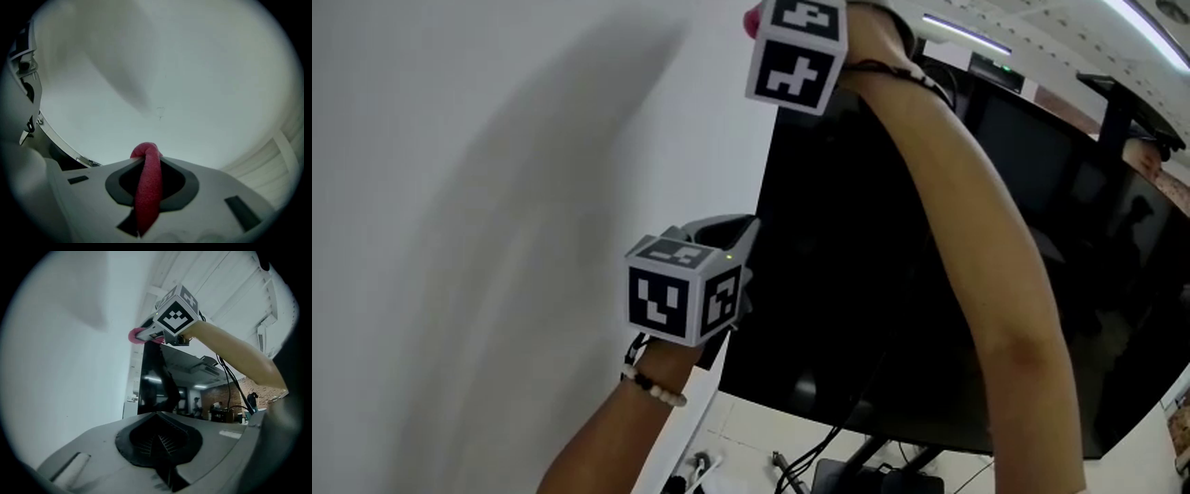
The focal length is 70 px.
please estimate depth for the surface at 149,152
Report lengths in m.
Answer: Roughly 0.096 m.
